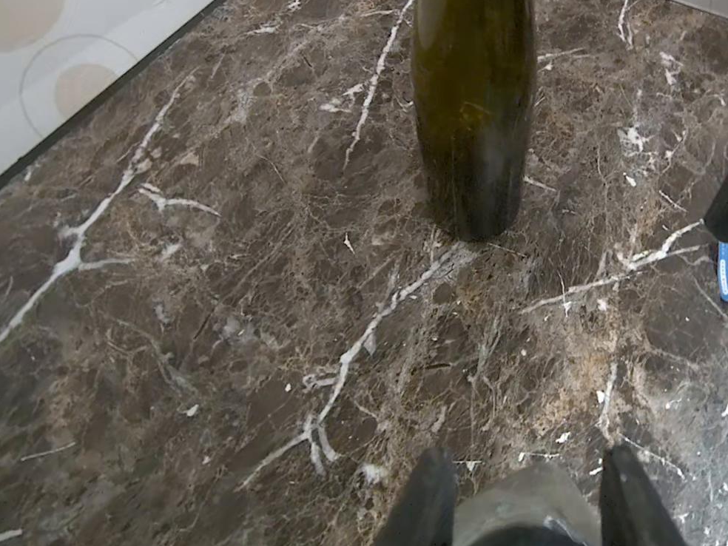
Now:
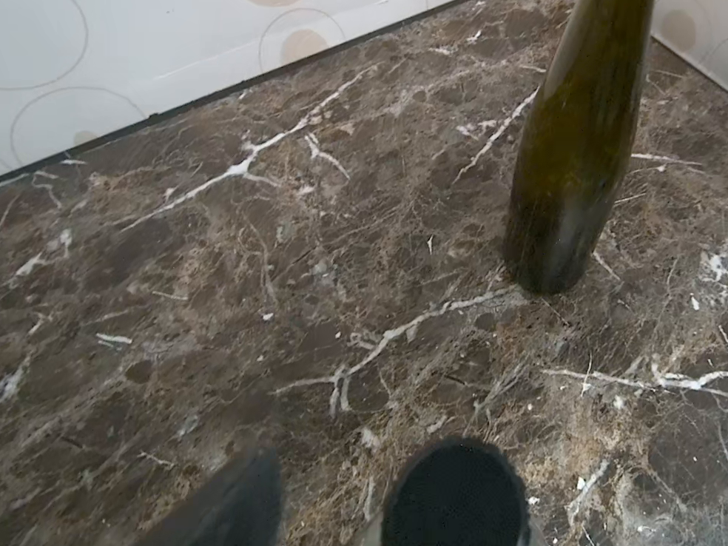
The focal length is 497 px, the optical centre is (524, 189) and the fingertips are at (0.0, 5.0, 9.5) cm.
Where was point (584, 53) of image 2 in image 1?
out of view
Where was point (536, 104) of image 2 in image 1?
[413, 49]
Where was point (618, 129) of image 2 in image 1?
[520, 42]
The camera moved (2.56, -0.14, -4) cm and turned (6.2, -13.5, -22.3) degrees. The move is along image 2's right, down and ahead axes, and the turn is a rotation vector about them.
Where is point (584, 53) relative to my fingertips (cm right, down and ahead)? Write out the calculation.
In image 1: out of view, so can't triangulate
Depth by eye: about 26.5 cm
Right of the camera: about 3.2 cm
Down from the camera: about -6.8 cm
From the fingertips = (right, down, depth) - fingertips = (3.2, -6.8, 26.5) - (0.0, 5.0, 9.5) = (3.2, -11.8, 17.0) cm
Is that point where the fingertips would close? no
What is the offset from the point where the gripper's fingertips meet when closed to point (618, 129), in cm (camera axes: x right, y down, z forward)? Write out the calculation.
In image 1: (520, 42)
Lens distortion: small
Without the rotation = (520, 42) rotated by (-6.2, 13.5, 22.3) degrees = (682, 126)
Shift in x = 682 - 618 = 64 px
Pixels from centre = 682 - 524 = 158 px
Depth = (focal length * move right - pixels from centre * move ahead) / shift = (497 * 2.56 - 158 * (-4)) / 64 = (1272.32 - (-632)) / 64 = 1904.32 / 64 = 29.8 cm
Right of the camera: about 5.6 cm
Down from the camera: about -3.4 cm
From the fingertips = (right, down, depth) - fingertips = (5.6, -3.4, 29.8) - (0.0, 5.0, 9.5) = (5.6, -8.4, 20.3) cm
Is that point where the fingertips would close? no
